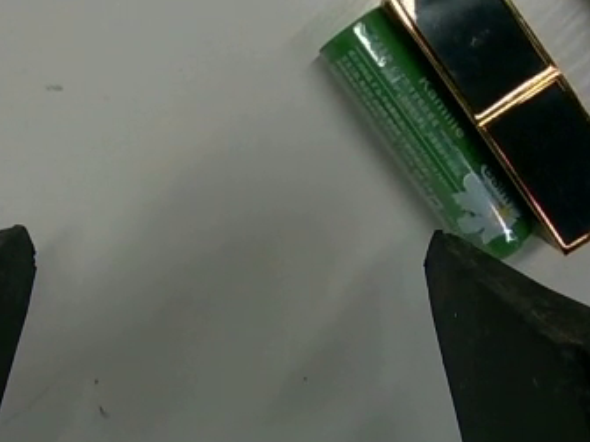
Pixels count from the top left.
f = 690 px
- If the gripper moves 8 centimetres forward, will its fingertips undershoot the green tube? Return JSON.
- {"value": false}
- Looking at the image, are the gripper's fingertips to the left or to the right of the green tube? Return JSON.
- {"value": "left"}
